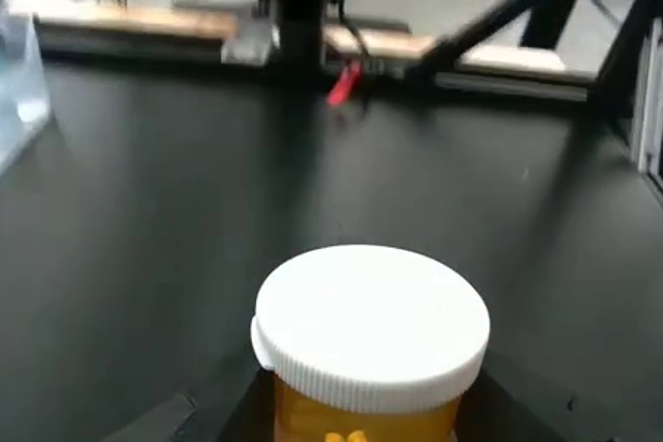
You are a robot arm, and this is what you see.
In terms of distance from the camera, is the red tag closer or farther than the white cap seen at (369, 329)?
Farther

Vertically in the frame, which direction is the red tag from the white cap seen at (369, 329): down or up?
Up

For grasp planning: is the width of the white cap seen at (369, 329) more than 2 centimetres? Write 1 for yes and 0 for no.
1

